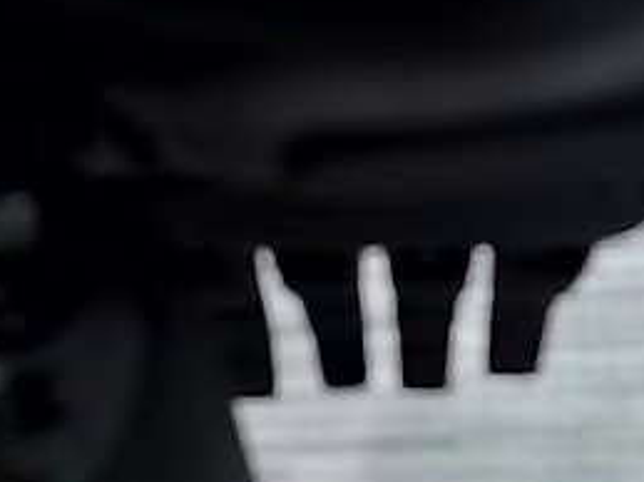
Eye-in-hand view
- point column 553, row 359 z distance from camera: 577 millimetres
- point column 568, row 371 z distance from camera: 566 millimetres
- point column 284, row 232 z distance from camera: 69 millimetres
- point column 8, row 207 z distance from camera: 66 millimetres
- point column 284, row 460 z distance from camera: 631 millimetres
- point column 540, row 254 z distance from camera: 93 millimetres
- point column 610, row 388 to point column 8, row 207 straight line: 551 millimetres
